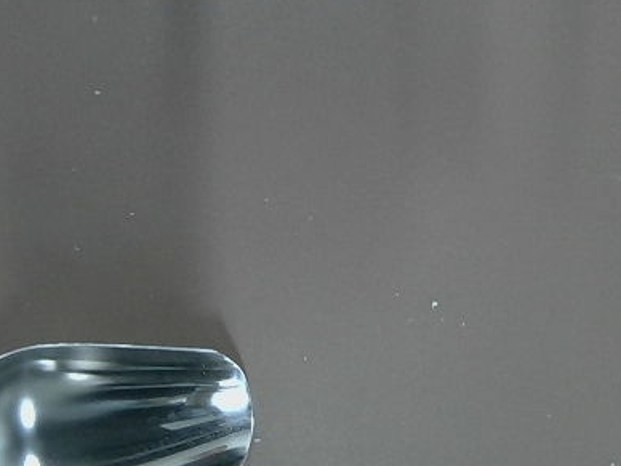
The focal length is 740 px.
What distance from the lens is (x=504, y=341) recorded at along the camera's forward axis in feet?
1.254

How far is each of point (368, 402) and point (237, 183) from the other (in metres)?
0.131

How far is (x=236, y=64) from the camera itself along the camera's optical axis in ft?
1.237

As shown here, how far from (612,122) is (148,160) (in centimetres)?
23.3

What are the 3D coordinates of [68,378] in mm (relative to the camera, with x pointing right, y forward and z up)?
(-119, 354, -72)

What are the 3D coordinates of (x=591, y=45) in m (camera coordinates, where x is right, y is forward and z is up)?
(0.138, 0.381, 0.092)

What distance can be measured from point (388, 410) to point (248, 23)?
21.0 cm

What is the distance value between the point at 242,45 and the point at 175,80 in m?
0.038

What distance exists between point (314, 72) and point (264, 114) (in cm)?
3.2

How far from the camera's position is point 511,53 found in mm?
380

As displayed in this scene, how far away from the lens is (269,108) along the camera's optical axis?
14.87 inches

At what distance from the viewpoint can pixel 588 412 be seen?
1.258ft

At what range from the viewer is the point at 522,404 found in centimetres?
38.3

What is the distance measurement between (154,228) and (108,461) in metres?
0.120

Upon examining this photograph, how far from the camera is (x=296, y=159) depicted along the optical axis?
0.378 metres

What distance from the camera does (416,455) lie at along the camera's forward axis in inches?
15.04

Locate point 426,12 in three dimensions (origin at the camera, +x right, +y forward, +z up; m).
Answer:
(0.057, 0.379, 0.110)

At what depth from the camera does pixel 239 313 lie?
38.0 centimetres
